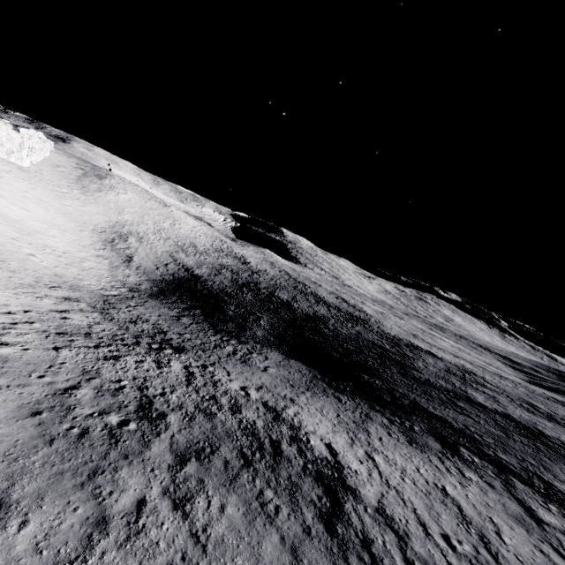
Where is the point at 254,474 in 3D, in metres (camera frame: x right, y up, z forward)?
(-1.21, -8.37, 12.31)

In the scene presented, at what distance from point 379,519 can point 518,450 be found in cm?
2337

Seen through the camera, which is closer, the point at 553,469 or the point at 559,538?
the point at 559,538

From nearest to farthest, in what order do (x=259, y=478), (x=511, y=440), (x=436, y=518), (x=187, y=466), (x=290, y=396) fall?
1. (x=187, y=466)
2. (x=259, y=478)
3. (x=436, y=518)
4. (x=290, y=396)
5. (x=511, y=440)

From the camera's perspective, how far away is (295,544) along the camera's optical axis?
31.0ft

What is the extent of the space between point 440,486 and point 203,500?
1440 centimetres

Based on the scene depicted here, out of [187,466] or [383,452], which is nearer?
[187,466]

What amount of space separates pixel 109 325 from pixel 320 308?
56114 millimetres

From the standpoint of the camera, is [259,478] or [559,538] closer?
[259,478]

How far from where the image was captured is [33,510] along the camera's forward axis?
24.5 feet

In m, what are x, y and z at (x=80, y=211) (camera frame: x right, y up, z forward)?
(-46.41, 16.35, 65.00)

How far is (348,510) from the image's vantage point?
474 inches

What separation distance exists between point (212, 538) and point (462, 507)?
1416 cm

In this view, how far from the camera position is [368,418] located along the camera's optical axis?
24.3 meters

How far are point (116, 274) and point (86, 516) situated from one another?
52.4 meters

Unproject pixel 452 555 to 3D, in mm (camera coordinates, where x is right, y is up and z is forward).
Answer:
(6847, -11009, 11383)

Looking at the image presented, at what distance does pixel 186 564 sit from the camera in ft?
24.9

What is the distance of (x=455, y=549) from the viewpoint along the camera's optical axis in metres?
11.8

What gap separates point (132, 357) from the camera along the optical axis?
2122cm

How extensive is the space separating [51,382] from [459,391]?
46927 mm

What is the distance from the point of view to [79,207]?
216ft

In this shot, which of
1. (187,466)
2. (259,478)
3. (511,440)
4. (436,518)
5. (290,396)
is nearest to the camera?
(187,466)

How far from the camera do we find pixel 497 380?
5988 centimetres
